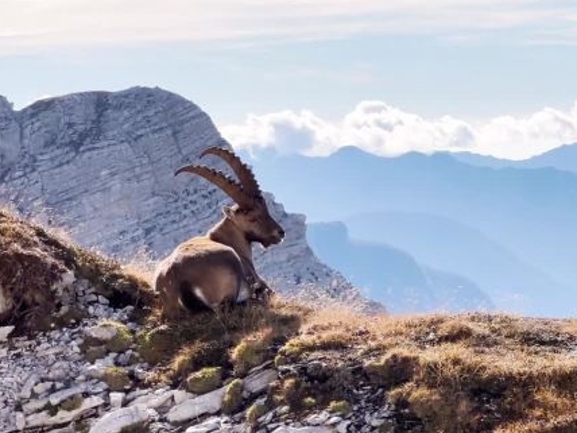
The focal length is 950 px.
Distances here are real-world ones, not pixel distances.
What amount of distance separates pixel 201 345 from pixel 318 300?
3944mm

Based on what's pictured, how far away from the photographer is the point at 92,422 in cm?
1424

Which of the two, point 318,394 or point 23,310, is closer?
point 318,394

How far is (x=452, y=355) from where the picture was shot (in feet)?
42.4

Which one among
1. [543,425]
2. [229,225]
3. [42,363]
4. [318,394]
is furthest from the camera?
[229,225]

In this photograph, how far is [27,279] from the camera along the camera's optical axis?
56.6 feet

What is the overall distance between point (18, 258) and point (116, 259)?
2805 mm

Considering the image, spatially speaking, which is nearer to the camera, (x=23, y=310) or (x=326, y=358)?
(x=326, y=358)

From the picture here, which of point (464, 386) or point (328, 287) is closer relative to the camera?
point (464, 386)

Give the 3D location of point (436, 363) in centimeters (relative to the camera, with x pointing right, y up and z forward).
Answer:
(201, -200, 1283)

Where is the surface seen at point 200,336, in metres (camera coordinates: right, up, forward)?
(-1.51, -2.06, 16.27)

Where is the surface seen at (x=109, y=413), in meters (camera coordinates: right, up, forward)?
(-2.67, -2.95, 14.25)

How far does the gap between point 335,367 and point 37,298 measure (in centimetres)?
626

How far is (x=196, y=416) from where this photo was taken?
45.5ft

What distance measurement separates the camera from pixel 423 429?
11726 mm

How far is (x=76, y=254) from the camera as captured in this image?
18.9 metres

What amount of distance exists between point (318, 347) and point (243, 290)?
133 inches

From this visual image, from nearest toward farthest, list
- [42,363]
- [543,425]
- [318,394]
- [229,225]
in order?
1. [543,425]
2. [318,394]
3. [42,363]
4. [229,225]

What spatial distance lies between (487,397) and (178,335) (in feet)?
20.3

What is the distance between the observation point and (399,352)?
527 inches

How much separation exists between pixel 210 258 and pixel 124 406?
395 cm

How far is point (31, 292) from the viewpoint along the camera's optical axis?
1715 centimetres

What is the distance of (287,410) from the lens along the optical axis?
13.0m
